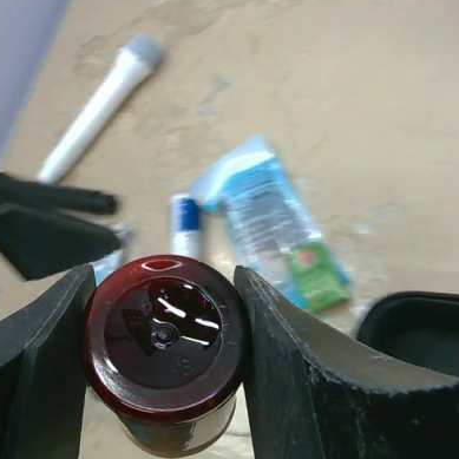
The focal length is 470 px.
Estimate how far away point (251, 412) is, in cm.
11.7
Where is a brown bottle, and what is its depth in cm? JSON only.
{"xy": [166, 327], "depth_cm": 11.8}
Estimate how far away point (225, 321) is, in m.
0.118
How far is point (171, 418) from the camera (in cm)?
10.7
